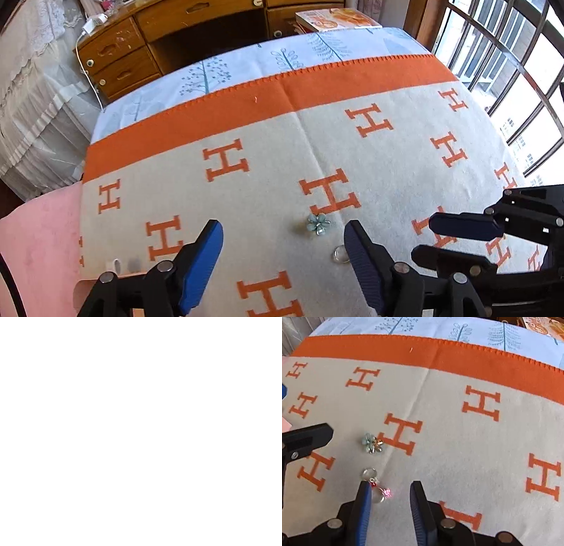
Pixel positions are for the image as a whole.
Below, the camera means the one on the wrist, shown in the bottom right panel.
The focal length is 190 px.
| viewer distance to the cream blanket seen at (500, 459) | 19 centimetres |
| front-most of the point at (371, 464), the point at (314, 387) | The point at (371, 464) |
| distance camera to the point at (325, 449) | 22 centimetres |
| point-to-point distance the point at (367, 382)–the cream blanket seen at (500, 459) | 21 centimetres |
